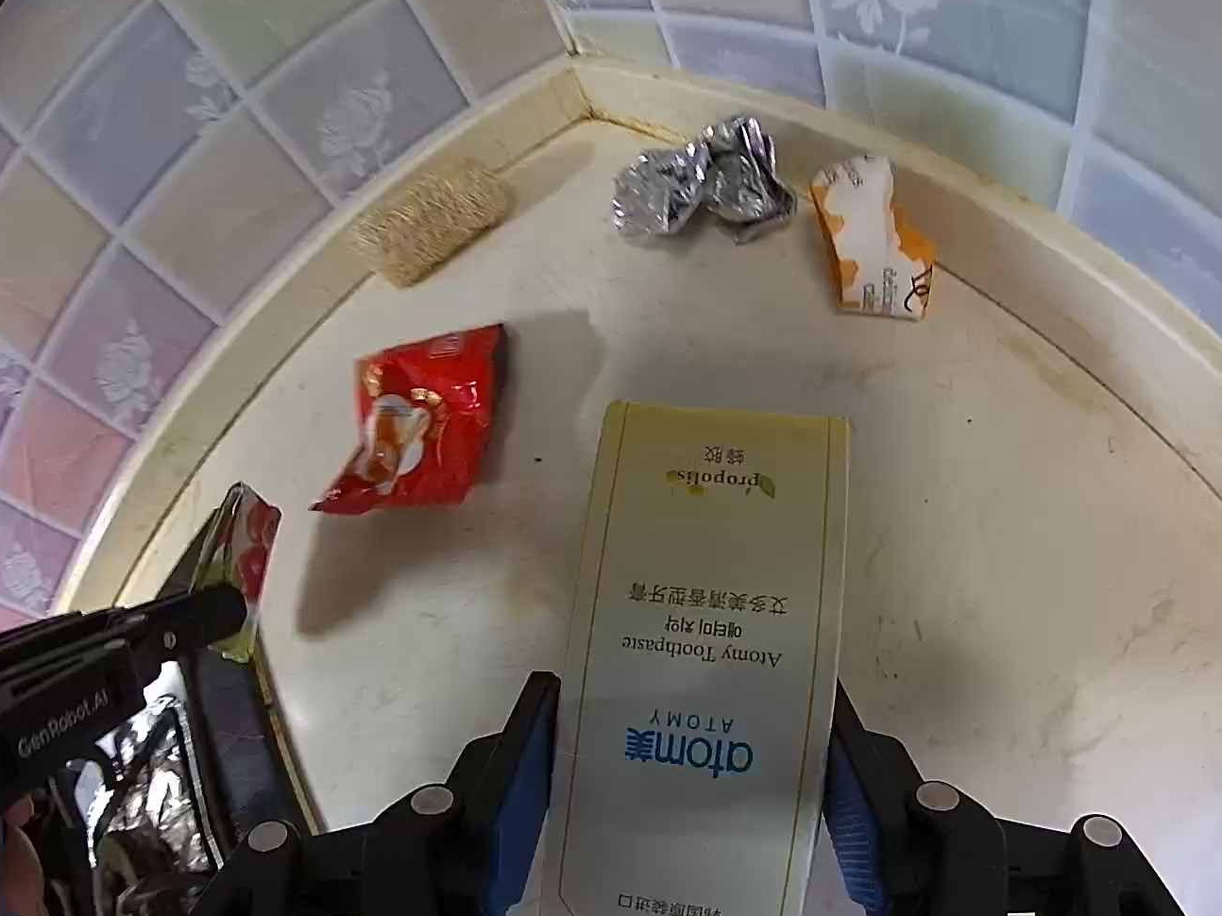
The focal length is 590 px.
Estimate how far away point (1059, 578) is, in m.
0.116
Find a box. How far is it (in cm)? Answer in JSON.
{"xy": [710, 583], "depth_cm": 9.2}
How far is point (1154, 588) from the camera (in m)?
0.108
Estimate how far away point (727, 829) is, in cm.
8.1
